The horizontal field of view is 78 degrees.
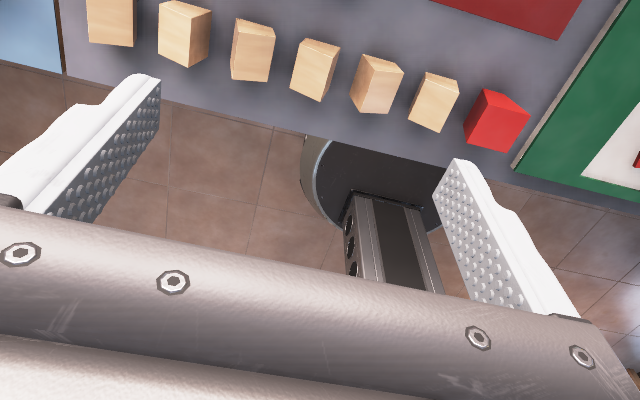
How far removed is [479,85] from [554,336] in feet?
1.472

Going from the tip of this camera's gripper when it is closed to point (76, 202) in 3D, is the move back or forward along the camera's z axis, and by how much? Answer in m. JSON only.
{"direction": "back", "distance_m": 0.060}

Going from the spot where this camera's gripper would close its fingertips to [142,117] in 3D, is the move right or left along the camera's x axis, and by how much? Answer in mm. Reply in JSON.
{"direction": "left", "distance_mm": 52}

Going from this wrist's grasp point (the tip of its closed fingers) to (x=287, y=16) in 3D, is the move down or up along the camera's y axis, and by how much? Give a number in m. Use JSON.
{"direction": "up", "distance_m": 0.174}

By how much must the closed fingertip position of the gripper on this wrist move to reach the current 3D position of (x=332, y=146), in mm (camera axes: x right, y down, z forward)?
(38, -123, 917)

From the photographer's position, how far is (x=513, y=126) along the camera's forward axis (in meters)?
0.440

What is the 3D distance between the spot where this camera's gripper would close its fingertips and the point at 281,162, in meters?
1.258

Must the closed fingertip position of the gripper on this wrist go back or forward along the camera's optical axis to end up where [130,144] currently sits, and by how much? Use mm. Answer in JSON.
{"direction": "back", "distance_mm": 32}

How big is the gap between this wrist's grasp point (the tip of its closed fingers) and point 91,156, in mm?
77

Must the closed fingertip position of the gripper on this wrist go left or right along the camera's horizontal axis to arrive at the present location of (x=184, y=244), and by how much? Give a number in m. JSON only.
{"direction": "left", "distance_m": 0.018}

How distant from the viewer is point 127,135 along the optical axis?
4.52 inches

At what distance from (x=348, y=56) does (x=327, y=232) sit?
1190mm

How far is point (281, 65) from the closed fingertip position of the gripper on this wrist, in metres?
0.330

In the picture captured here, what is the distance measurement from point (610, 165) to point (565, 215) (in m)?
1.183

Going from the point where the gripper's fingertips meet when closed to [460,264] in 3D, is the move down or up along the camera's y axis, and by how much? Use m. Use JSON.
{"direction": "down", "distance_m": 0.043}

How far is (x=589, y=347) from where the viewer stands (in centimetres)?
7.3

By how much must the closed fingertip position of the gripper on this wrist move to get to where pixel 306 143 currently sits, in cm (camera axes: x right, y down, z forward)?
(-3.5, -14.0, 97.6)

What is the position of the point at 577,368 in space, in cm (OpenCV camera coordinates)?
(4.4, 2.9, 6.8)

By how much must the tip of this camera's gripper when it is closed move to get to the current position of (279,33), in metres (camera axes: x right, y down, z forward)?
(-0.040, -0.160, 0.279)

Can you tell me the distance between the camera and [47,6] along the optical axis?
414 mm
